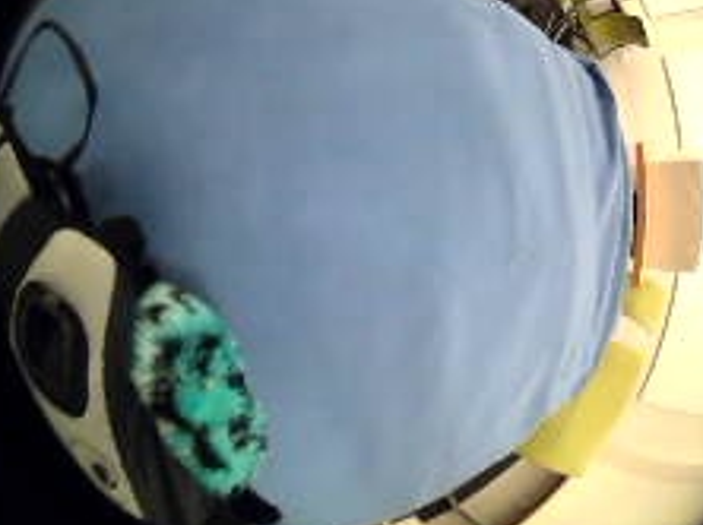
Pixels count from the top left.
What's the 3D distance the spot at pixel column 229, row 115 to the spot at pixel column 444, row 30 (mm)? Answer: I get 117 mm.
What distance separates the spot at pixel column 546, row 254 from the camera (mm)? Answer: Somewhere near 140 mm.
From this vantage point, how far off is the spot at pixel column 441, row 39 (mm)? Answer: I'd estimate 84 mm.
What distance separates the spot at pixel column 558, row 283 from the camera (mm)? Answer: 153 mm from the camera.
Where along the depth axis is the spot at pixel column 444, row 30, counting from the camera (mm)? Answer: I'd estimate 83 mm.
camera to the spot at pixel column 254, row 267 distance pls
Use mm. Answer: 86 mm, roughly.
